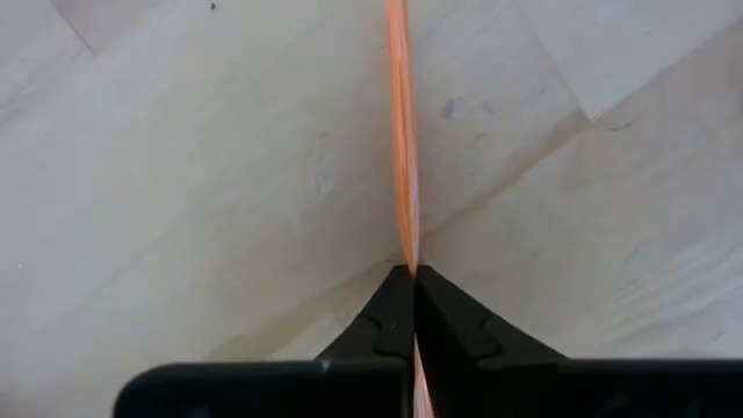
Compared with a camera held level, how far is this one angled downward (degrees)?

80

